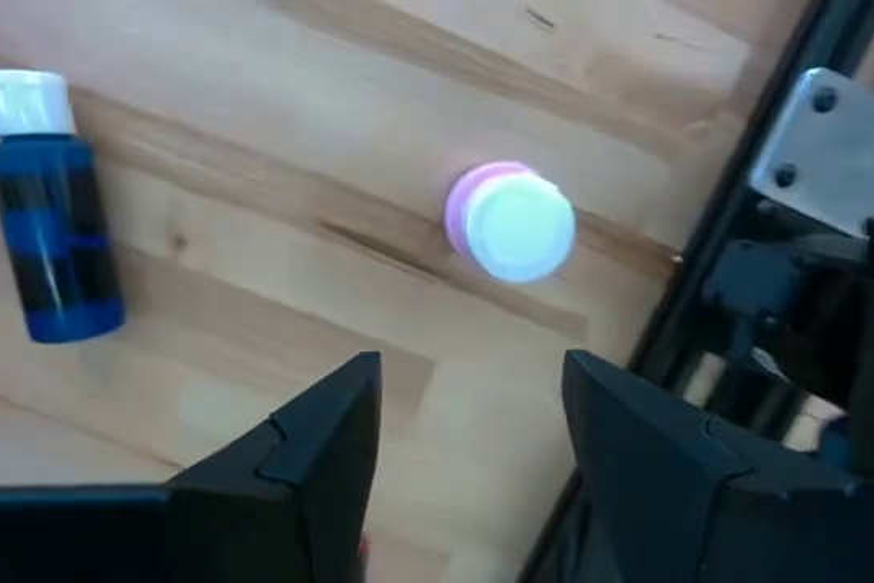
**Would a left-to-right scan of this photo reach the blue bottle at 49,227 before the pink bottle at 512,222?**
yes

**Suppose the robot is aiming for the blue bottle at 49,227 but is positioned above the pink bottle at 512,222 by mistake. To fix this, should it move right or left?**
left

